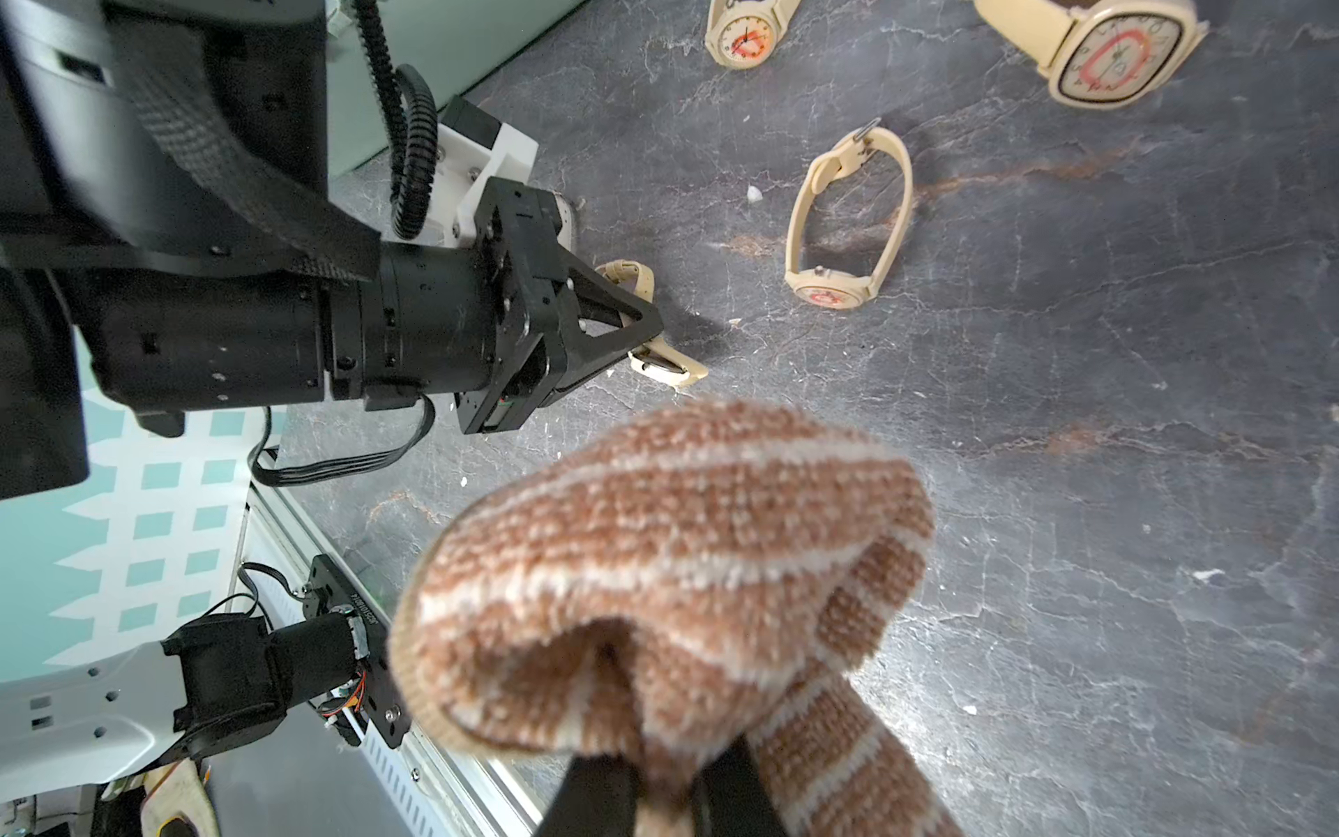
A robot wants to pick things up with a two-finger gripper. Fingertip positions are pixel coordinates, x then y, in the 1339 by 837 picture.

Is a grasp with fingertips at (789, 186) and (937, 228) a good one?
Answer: Yes

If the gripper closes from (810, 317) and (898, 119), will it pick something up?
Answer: Yes

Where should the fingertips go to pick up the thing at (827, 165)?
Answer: [[779, 215], [937, 227]]

